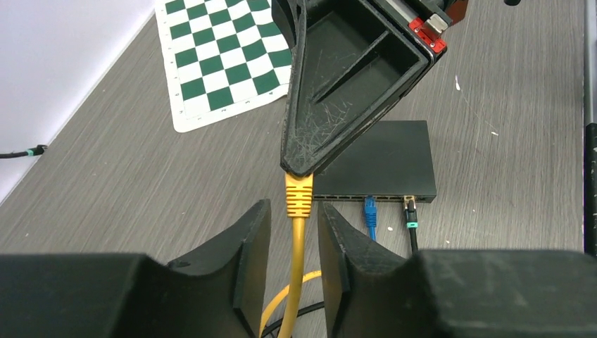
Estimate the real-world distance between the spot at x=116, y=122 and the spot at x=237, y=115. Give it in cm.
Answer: 19.4
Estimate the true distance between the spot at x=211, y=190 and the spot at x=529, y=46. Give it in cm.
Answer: 49.5
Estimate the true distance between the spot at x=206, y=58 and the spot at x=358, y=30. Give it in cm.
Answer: 41.0
